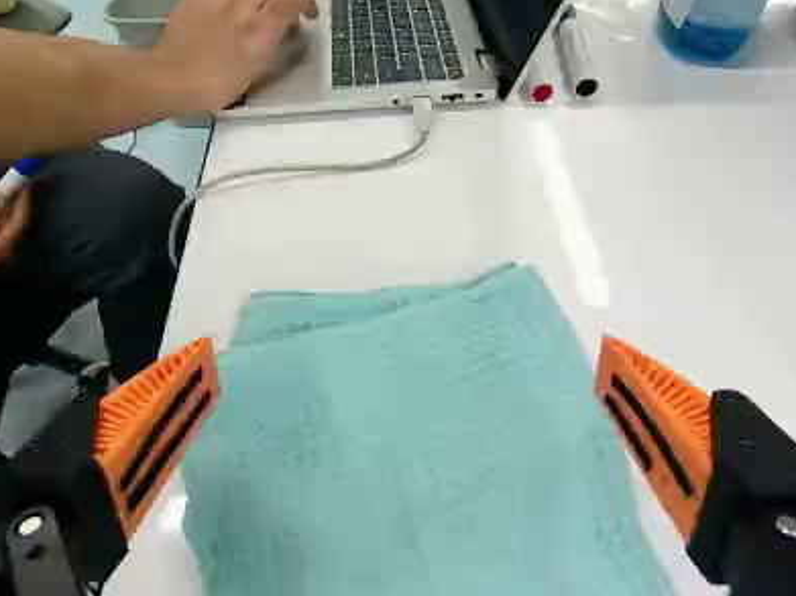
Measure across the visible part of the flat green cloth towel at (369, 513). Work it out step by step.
Real span ≈ 18.3 cm
Edge pixels: (187, 534), (632, 483)
Span in pixels = √((632 − 187)² + (534 − 483)²) = 448 px
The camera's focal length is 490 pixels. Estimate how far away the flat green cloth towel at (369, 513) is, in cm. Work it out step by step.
Depth = focal length × real span ÷ span in pixels = 490 × 18.3 ÷ 448 = 20.0 cm
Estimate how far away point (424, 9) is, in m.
0.44
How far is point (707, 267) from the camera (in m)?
0.28
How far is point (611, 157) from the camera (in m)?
0.34
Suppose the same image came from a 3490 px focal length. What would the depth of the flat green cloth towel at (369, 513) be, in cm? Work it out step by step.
Depth = focal length × real span ÷ span in pixels = 3490 × 18.3 ÷ 448 = 142.6 cm
